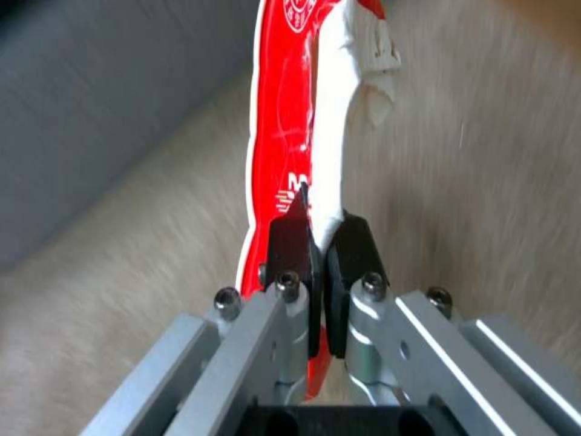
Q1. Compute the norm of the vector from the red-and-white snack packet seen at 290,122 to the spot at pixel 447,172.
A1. 7.9 inches

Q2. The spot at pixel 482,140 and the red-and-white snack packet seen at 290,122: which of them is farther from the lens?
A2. the spot at pixel 482,140

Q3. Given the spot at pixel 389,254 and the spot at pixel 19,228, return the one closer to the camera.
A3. the spot at pixel 389,254

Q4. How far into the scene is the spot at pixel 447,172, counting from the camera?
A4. 10.9 inches

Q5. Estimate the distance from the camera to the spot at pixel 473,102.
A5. 11.4 inches

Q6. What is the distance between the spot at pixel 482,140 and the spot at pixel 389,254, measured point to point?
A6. 4.6 inches

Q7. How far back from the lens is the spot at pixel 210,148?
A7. 15.8 inches

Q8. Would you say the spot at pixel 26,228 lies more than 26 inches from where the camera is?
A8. no

